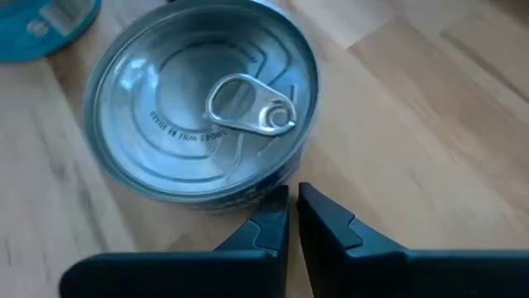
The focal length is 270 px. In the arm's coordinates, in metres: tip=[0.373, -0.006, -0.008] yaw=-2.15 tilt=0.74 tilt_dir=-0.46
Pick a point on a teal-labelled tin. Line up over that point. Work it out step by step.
Teal-labelled tin: pixel (43, 24)
Going straight down, the gripper lands at: (296, 197)
Error right in the picture ≈ -0.125 m
Error up in the picture ≈ 0.085 m
Picture right, in the arm's axes = (cos(yaw), sin(yaw)) = (cos(-2.15), sin(-2.15)) = (-0.547, -0.837)
Picture up, in the arm's axes = (-sin(yaw), cos(yaw)) = (0.837, -0.547)
Move = error right × picture right + error up × picture up = -0.125 × (-0.547, -0.837) + 0.085 × (0.837, -0.547) = (0.140, 0.058) m
Goal = tip + move = (0.373, -0.006) + (0.140, 0.058) = (0.513, 0.052) m
Length of the move = √(0.140² + 0.058²) = 0.152 m
Lined up already (within 0.02 m)? 0.152 ≥ 0.02, so no
